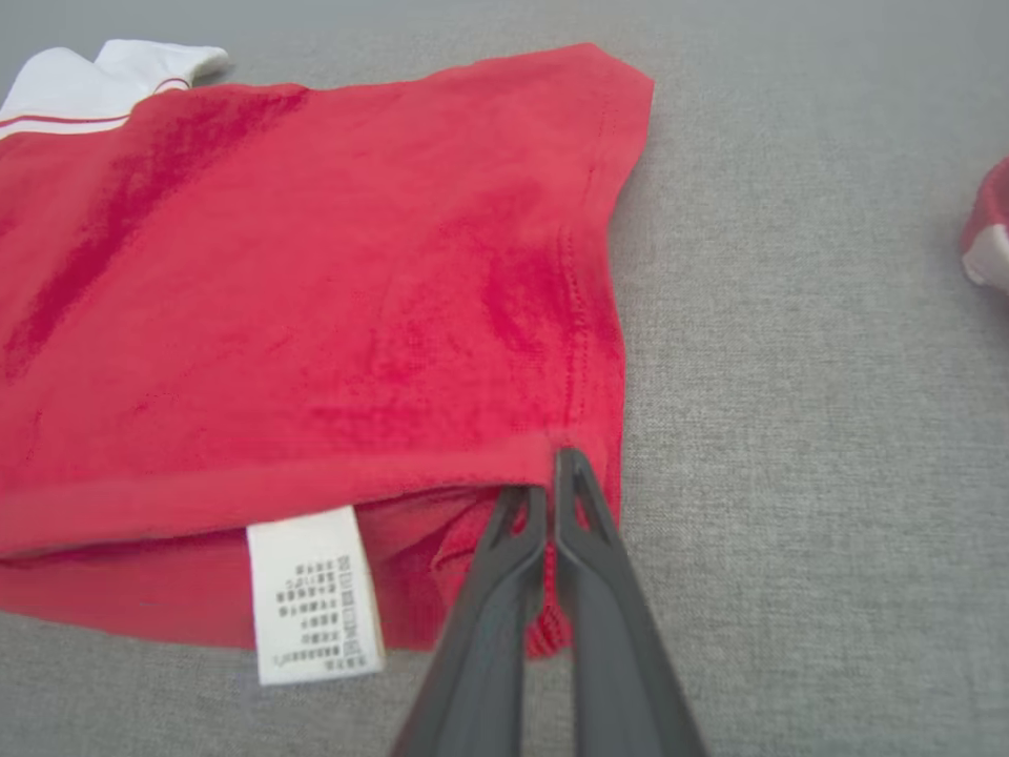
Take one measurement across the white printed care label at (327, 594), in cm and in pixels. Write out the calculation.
True span: about 2.4 cm
Edges: (253, 606), (372, 588)
Span in the image = sqrt((372 - 253)^2 + (606 - 588)^2) = 120 px
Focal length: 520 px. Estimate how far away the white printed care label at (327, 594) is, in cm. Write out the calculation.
Depth = focal length * true span / span in the image = 520 * 2.4 / 120 = 10.4 cm
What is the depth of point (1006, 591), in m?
0.123
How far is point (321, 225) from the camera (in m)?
0.205
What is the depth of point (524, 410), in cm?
15.2
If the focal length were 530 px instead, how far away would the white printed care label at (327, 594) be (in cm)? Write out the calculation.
Depth = focal length * true span / span in the image = 530 * 2.4 / 120 = 10.6 cm
